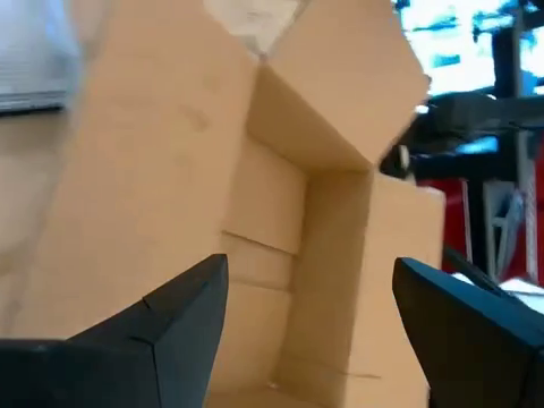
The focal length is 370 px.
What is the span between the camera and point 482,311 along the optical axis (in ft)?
0.229

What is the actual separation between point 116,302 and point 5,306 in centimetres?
10.2

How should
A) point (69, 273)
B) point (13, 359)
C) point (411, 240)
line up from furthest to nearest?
point (411, 240) > point (69, 273) > point (13, 359)

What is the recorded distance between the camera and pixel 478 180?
3.319ft

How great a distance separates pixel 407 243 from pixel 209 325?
39.5 cm

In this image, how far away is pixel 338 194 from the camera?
0.430m

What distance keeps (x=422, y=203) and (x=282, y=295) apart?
205 millimetres

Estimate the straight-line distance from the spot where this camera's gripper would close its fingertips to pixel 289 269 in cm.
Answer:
34.2

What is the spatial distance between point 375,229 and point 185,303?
365mm

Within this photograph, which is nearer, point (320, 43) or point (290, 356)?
point (320, 43)

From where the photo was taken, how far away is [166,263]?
0.195m

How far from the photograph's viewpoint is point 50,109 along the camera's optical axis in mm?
237

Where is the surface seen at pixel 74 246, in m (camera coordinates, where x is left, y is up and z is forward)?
(0.084, -0.018, 0.153)

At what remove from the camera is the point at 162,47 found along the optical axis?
0.633ft

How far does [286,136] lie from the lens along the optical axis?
0.372 m

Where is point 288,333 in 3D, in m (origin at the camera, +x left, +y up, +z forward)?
(-0.019, -0.149, 0.420)

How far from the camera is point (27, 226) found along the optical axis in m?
0.228

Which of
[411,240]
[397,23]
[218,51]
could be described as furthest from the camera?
[411,240]

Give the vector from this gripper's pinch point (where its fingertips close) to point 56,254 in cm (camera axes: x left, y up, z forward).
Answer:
(9.7, 0.0, 3.7)

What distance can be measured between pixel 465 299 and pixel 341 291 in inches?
13.06

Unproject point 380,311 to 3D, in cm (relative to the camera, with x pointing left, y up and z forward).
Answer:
(-12.0, -11.9, 40.7)

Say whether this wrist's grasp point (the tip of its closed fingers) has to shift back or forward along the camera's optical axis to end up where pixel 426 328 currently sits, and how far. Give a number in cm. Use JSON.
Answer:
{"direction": "back", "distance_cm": 2.7}

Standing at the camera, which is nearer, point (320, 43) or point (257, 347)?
point (320, 43)

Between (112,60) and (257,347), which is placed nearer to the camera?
(112,60)

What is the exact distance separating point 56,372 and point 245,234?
13.94 inches

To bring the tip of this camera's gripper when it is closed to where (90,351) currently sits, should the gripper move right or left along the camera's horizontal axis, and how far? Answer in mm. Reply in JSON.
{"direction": "left", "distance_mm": 29}

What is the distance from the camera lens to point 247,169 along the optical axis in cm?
38.6
